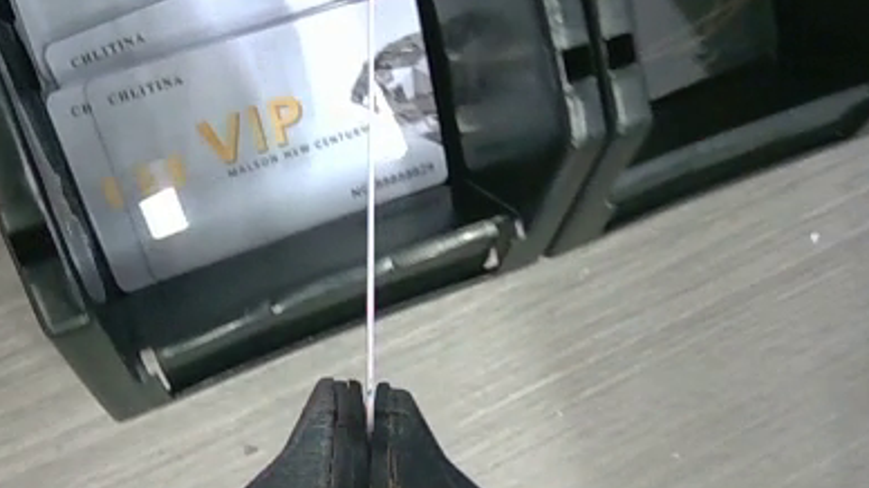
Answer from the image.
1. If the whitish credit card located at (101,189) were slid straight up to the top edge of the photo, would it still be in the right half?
no
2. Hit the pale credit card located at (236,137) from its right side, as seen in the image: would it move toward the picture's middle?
no
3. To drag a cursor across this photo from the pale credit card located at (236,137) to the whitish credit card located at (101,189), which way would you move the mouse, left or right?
left
